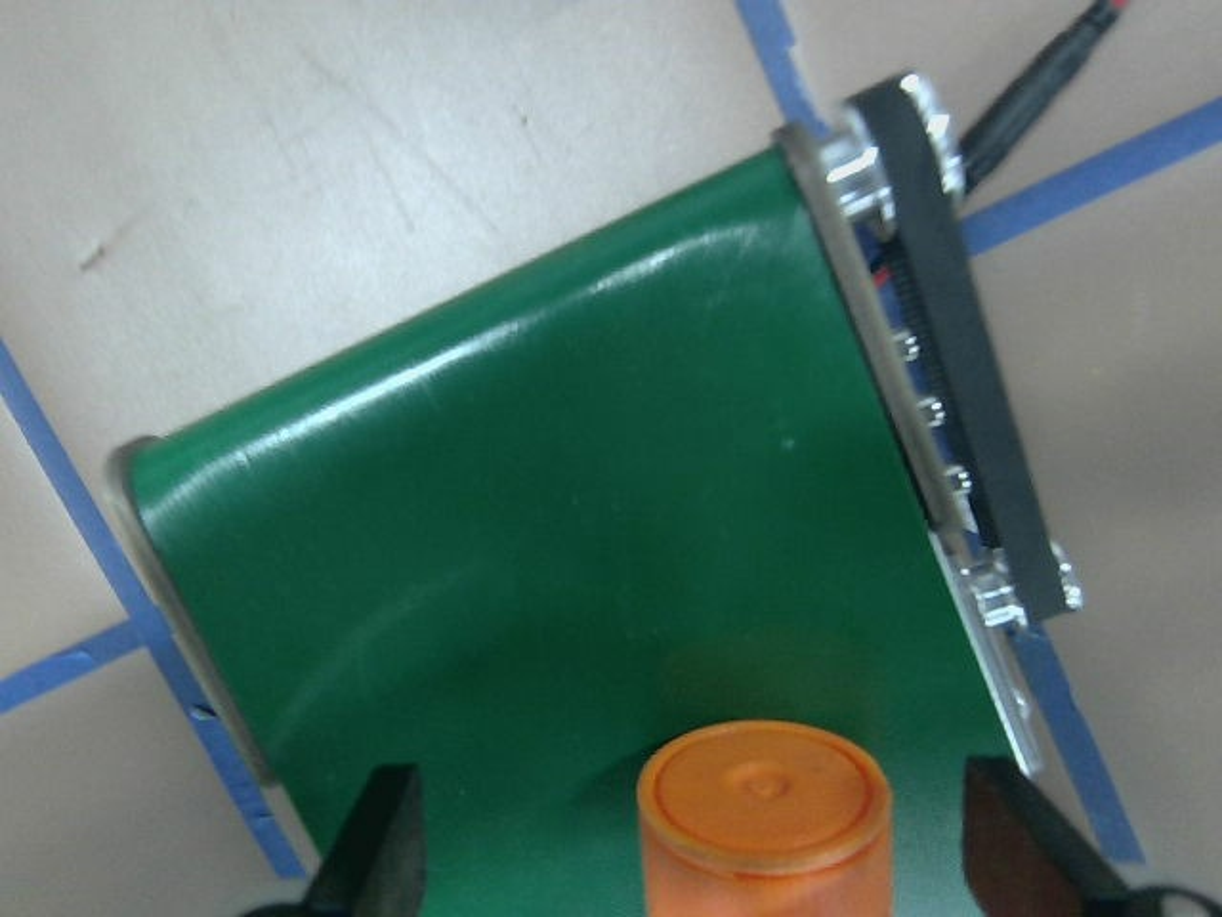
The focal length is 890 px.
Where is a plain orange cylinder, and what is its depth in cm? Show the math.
Location: (766, 812)
Opposite edges: (640, 818), (890, 818)
Span in the image = 890 − 640 = 250 px
Real span ≈ 4.4 cm
Distance from the camera = focal length × real span ÷ span in the image = 890 × 4.4 ÷ 250 = 15.7 cm
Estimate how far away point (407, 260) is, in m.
0.24
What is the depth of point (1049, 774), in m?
0.25
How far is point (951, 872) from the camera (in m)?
0.18
